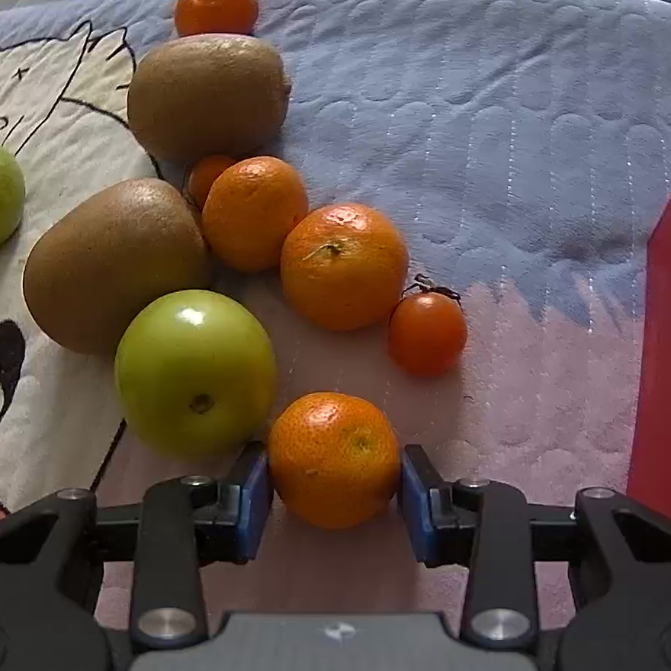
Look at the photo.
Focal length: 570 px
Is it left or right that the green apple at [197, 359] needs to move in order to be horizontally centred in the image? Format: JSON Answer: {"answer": "right"}
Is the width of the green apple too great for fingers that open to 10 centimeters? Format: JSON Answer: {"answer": false}
